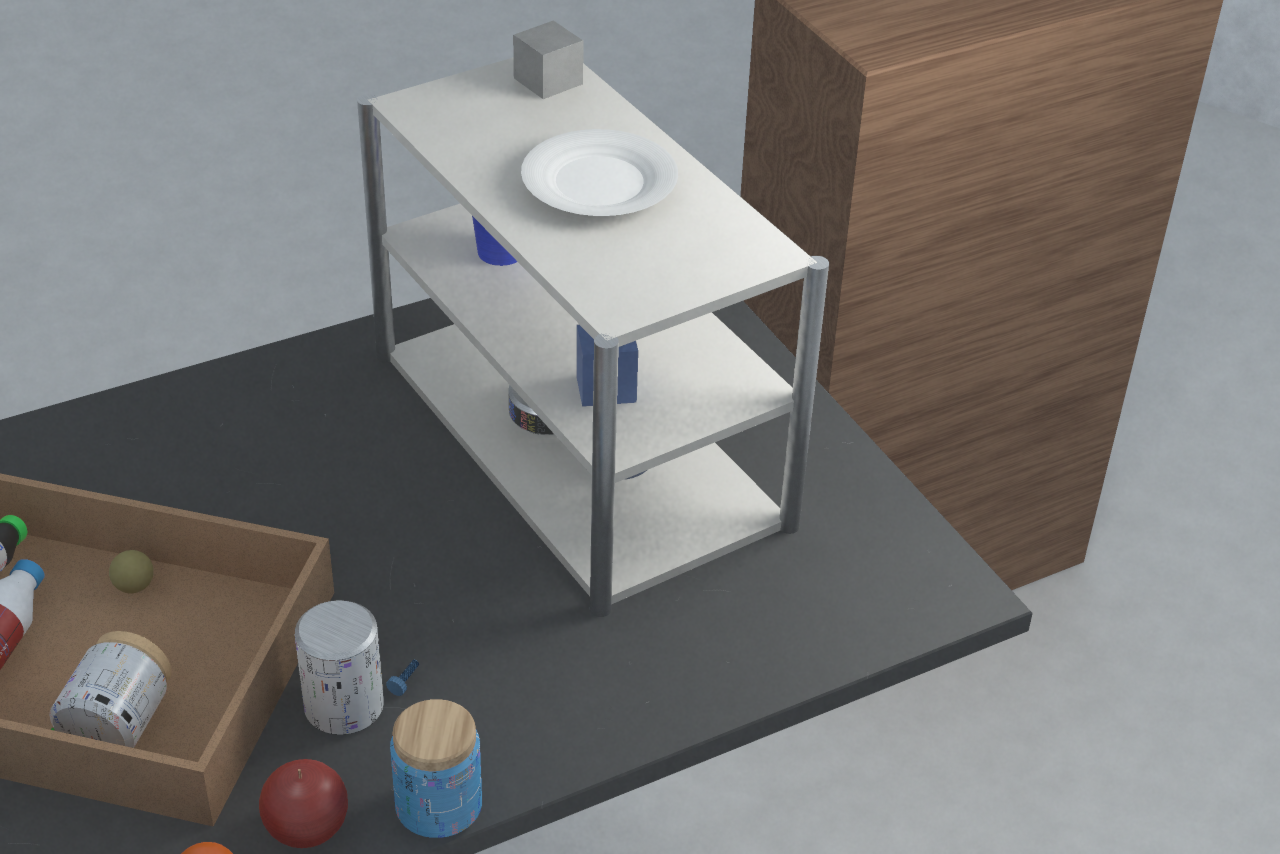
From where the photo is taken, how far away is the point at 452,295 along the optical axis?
2.031 m

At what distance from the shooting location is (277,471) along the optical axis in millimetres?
2077

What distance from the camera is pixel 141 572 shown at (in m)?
1.908

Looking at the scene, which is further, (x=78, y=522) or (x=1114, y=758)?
(x=1114, y=758)

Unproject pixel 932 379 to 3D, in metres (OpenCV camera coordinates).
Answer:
(0.406, -0.066, 2.696)

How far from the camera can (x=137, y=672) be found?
5.765 feet

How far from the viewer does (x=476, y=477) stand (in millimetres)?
2079

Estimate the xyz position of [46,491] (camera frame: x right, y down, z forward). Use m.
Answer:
(-0.592, 0.064, 1.939)

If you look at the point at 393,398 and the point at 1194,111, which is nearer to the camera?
the point at 393,398

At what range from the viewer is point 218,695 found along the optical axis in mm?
1833

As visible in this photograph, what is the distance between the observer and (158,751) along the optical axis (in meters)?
1.780

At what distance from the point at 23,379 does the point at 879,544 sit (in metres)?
1.983

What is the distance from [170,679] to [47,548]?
23.3 cm

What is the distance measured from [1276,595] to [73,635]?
201.4 centimetres

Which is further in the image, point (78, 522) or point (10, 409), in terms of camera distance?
point (10, 409)

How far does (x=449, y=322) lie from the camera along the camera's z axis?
2283 mm

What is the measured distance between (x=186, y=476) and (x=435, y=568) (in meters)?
0.304
